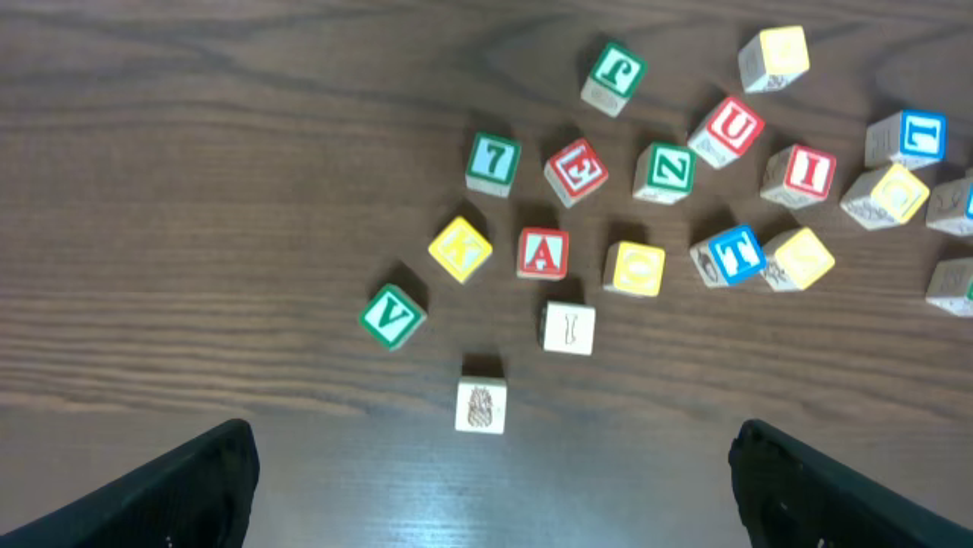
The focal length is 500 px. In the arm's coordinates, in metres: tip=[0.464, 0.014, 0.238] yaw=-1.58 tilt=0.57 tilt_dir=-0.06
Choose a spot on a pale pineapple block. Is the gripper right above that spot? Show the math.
Pale pineapple block: at (481, 393)
Going straight down, the gripper lands at: (476, 363)
Offset right in the picture ≈ 0.003 m
Offset up in the picture ≈ -0.016 m
Picture right, in the arm's axes = (cos(yaw), sin(yaw)) = (cos(-1.58), sin(-1.58)) = (-0.009, -1.000)
Picture up, in the arm's axes = (-sin(yaw), cos(yaw)) = (1.000, -0.009)
Move = offset right · picture right + offset up · picture up = 0.003 · (-0.009, -1.000) + (-0.016) · (1.000, -0.009) = (-0.016, -0.003) m
Target = tip + move = (0.464, 0.014) + (-0.016, -0.003) = (0.448, 0.011) m
Distance to move = √((-0.016)² + (-0.003)²) = 0.016 m
Lined up (within 0.02 m)? 0.016 < 0.02, so yes
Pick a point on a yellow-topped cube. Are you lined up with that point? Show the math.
Yellow-topped cube: at (636, 261)
Going straight down, the gripper lands at: (476, 363)
Offset right in the picture ≈ 0.100 m
Offset up in the picture ≈ 0.067 m
Picture right, in the arm's axes = (cos(yaw), sin(yaw)) = (cos(-1.58), sin(-1.58)) = (-0.009, -1.000)
Picture up, in the arm's axes = (-sin(yaw), cos(yaw)) = (1.000, -0.009)
Move = offset right · picture right + offset up · picture up = 0.100 · (-0.009, -1.000) + 0.067 · (1.000, -0.009) = (0.066, -0.101) m
Target = tip + move = (0.464, 0.014) + (0.066, -0.101) = (0.530, -0.087) m
Distance to move = √(0.066² + (-0.101)²) = 0.121 m
Lined up (within 0.02 m)? 0.121 ≥ 0.02, so no
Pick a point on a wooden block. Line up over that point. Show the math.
Wooden block: at (461, 248)
Going straight down, the gripper lands at: (476, 363)
Offset right in the picture ≈ -0.010 m
Offset up in the picture ≈ 0.073 m
Picture right, in the arm's axes = (cos(yaw), sin(yaw)) = (cos(-1.58), sin(-1.58)) = (-0.009, -1.000)
Picture up, in the arm's axes = (-sin(yaw), cos(yaw)) = (1.000, -0.009)
Move = offset right · picture right + offset up · picture up = -0.010 · (-0.009, -1.000) + 0.073 · (1.000, -0.009) = (0.073, 0.009) m
Target = tip + move = (0.464, 0.014) + (0.073, 0.009) = (0.537, 0.023) m
Distance to move = √(0.073² + 0.009²) = 0.074 m
Lined up already (within 0.02 m)? 0.074 ≥ 0.02, so no
